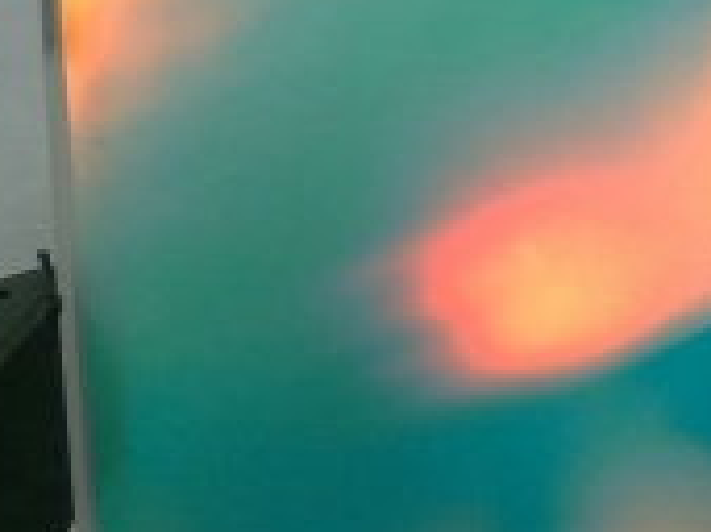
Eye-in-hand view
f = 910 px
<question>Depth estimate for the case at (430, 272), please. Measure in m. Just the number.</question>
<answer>0.076</answer>
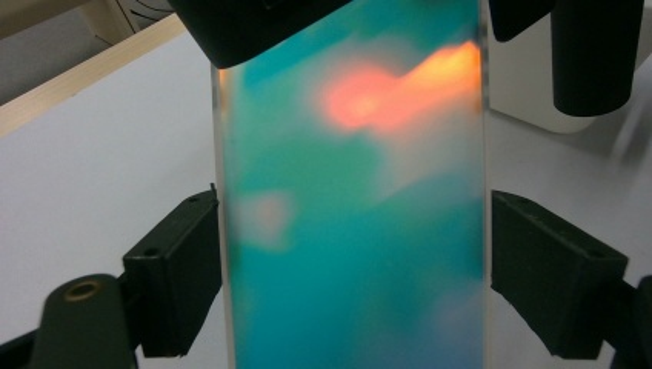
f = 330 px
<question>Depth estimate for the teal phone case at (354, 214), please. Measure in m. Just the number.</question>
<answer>0.077</answer>
